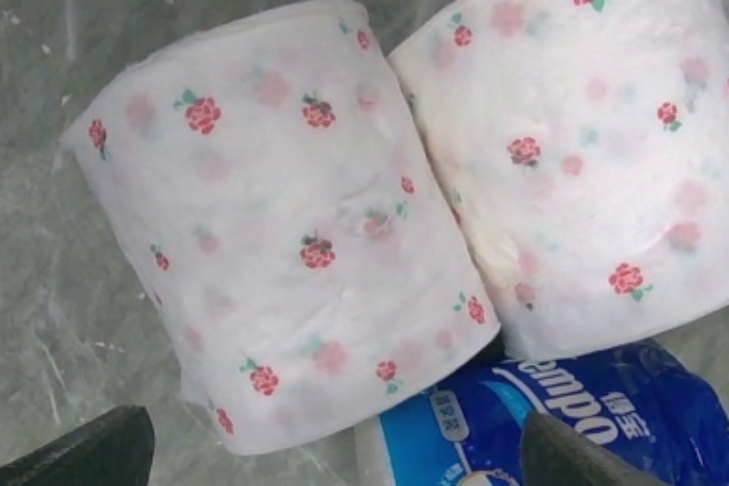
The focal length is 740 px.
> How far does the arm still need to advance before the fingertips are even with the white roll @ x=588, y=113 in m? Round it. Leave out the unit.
0.10
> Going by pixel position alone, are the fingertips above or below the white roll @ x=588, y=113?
below
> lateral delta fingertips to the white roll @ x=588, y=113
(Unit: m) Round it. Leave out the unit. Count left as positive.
-0.06
